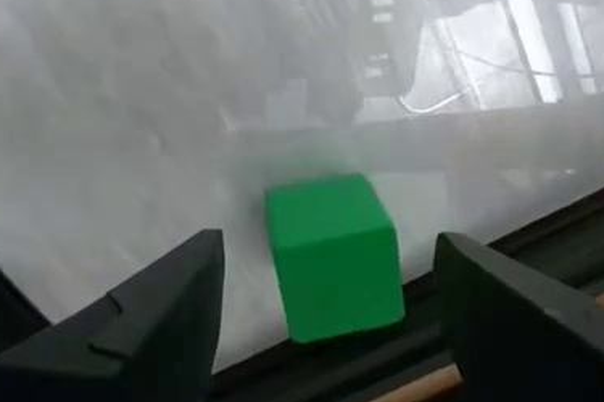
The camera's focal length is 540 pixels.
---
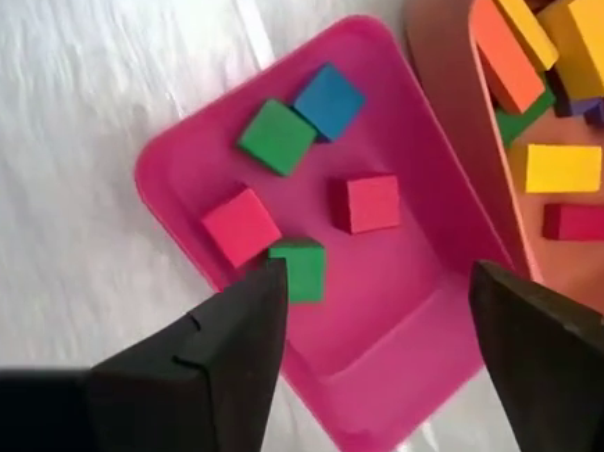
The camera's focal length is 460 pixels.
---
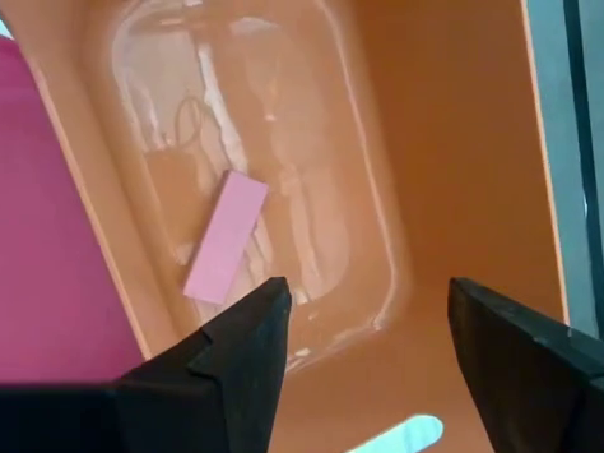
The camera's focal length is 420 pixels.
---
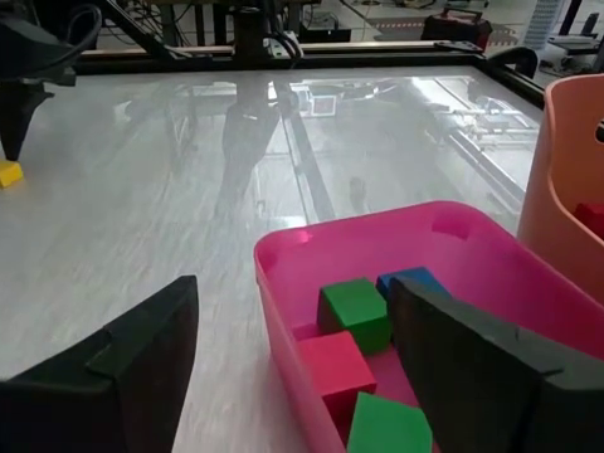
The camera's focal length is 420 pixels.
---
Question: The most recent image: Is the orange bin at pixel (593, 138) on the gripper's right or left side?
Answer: right

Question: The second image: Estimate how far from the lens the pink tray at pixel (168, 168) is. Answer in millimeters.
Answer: 237 mm.

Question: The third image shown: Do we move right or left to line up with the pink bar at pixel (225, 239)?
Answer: Confirmed: left.

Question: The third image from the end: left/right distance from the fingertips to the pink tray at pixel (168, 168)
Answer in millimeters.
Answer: Probably 96 mm left.

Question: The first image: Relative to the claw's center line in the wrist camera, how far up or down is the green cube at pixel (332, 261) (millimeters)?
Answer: Roughly 11 mm down.

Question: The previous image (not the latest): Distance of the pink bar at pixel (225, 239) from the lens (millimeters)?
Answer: I'd say 237 mm.

